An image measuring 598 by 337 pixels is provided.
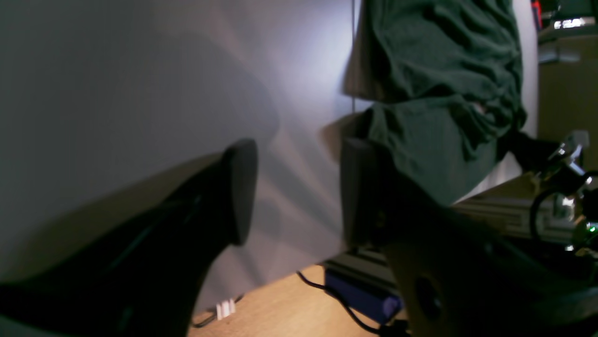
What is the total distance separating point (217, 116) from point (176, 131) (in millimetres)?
19

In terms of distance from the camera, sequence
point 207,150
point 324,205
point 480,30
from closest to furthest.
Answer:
point 207,150 → point 324,205 → point 480,30

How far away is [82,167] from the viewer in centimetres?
8.5

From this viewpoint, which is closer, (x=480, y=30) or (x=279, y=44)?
(x=279, y=44)

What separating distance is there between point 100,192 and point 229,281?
0.07 m

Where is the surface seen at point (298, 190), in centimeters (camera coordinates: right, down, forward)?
(-0.3, 1.2, 15.2)

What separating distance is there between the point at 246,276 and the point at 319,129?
3.69 inches

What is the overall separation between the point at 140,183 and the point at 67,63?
0.148ft

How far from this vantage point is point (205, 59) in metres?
0.11

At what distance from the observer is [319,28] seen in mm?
152

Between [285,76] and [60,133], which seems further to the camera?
[285,76]

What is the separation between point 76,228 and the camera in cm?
8.5

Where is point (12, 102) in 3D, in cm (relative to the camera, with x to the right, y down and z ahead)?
(-8.6, -2.0, 7.3)

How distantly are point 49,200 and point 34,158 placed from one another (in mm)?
14

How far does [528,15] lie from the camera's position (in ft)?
1.95

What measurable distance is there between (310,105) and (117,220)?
11.0 centimetres

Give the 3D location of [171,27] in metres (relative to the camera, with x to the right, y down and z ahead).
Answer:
(-0.053, -0.057, 0.100)

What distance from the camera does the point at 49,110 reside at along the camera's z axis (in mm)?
79

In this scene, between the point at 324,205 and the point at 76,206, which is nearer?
the point at 76,206

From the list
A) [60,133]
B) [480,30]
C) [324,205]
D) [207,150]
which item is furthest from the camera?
[480,30]

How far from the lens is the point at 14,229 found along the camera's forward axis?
0.07 metres

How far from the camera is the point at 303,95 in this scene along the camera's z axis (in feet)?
0.49

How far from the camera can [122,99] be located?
91mm
